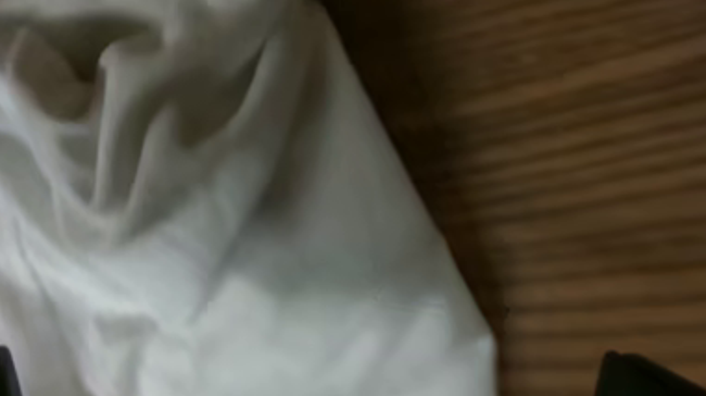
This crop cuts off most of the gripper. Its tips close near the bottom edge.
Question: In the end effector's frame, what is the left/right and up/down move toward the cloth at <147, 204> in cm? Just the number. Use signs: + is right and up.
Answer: -3.6, 1.1

